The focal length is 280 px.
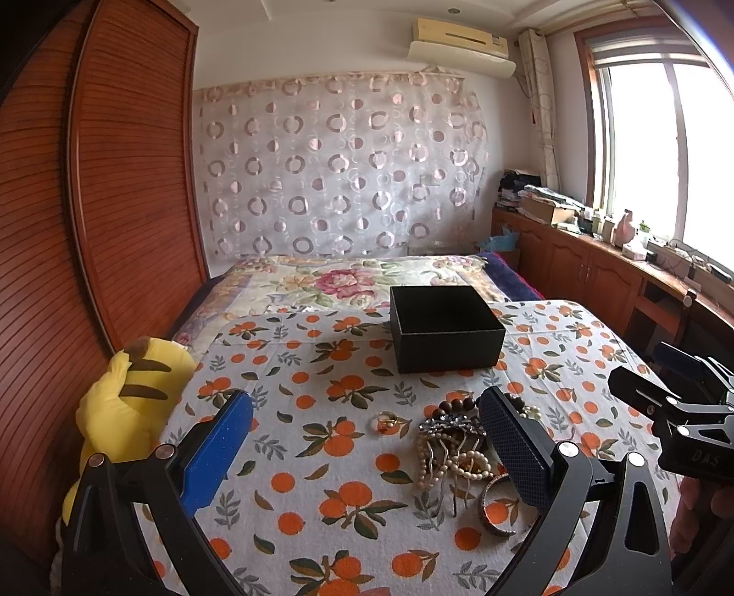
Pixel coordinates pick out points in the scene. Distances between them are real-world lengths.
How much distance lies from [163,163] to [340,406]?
1137 mm

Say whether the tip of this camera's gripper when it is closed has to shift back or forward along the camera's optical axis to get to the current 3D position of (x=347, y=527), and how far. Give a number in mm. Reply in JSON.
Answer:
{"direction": "forward", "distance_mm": 38}

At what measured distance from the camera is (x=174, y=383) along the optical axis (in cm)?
43.6

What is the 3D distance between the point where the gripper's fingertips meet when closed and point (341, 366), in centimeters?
21.4

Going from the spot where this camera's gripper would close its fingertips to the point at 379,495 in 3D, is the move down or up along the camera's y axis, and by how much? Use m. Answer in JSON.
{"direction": "down", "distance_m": 0.113}

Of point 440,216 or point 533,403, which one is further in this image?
point 440,216

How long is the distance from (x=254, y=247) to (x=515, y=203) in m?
2.100

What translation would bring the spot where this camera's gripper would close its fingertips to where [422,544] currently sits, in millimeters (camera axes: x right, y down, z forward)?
(41, 135, 21)

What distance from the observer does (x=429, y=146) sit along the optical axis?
1.850 metres

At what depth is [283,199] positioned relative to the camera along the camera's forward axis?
1948 mm

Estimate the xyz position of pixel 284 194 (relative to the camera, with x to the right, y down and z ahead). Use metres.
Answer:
(-0.616, -0.884, 1.932)

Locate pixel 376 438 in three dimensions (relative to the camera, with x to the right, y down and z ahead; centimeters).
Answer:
(0.9, 11.9, 24.7)

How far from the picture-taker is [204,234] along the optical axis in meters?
1.963

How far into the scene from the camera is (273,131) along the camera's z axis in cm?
169.0

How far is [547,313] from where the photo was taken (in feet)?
1.434

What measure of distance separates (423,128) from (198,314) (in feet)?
6.411

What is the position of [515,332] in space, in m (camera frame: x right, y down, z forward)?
(0.230, 0.031, 0.392)

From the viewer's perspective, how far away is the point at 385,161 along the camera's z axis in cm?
189.7

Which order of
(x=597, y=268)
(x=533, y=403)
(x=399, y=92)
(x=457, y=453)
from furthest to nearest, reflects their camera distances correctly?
(x=399, y=92) > (x=597, y=268) > (x=533, y=403) > (x=457, y=453)

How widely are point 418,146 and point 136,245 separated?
1935mm

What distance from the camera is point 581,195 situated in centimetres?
149.7

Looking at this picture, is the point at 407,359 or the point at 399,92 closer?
the point at 407,359

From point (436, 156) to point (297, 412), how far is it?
216.0 cm

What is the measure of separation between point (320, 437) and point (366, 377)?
3.87 inches

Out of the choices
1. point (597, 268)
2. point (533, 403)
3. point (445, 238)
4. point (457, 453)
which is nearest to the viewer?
point (457, 453)

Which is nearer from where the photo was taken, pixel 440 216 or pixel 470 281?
pixel 470 281

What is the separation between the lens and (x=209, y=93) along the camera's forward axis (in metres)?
1.438
